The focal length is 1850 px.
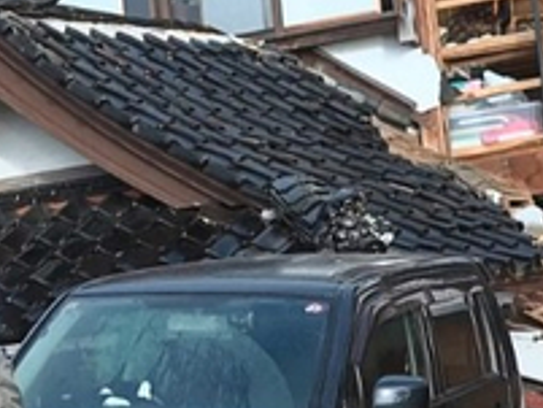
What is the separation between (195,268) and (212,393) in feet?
3.53

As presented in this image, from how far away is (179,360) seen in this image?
7889 mm

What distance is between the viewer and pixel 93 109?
12.4 metres

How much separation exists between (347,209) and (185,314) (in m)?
3.24

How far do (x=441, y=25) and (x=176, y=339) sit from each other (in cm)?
1028

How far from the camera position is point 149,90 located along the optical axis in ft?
43.6

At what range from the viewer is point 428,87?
17.0 metres

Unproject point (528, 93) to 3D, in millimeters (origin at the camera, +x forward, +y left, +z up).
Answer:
(16863, -2233, 968)

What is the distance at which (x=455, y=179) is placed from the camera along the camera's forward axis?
1468 centimetres

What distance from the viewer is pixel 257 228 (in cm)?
1159

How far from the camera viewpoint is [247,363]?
778cm

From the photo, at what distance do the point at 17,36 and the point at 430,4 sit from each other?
547 centimetres

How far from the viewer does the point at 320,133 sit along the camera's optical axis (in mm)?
14512

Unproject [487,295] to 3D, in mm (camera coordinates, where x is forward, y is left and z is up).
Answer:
(9590, -1080, -468)

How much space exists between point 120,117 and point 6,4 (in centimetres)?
138

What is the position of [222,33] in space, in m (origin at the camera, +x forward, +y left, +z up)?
(16.54, 0.44, 1.50)

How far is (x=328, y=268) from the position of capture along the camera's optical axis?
331 inches
